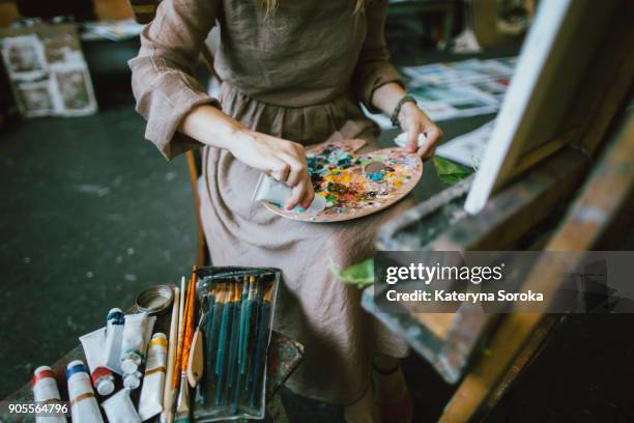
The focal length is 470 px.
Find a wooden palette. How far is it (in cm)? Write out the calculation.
Position in the image: (356, 180)
Endpoints: (263, 203), (421, 164)
Size in pixels = sqrt((421 - 263)^2 + (203 - 164)^2) = 163 px
True size: about 27.9 cm
Distance from the camera = focal length * true size / size in pixels = 470 * 27.9 / 163 = 80.4 cm
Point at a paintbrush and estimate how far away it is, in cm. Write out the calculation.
Position in the image: (260, 344)
Endpoints: (252, 406), (269, 283)
Size in pixels = sqrt((269 - 252)^2 + (406 - 283)^2) = 124 px
True size: about 18.8 cm
Distance from the camera = focal length * true size / size in pixels = 470 * 18.8 / 124 = 71.3 cm
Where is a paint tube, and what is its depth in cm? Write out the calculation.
Position in the image: (153, 377)
Endpoints: (146, 419), (160, 333)
Size in pixels = sqrt((160 - 146)^2 + (419 - 333)^2) = 87 px
True size: about 12.4 cm
Distance from the camera = focal length * true size / size in pixels = 470 * 12.4 / 87 = 67.0 cm
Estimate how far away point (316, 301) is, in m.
0.779
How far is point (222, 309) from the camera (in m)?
0.737
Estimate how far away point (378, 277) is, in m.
0.583
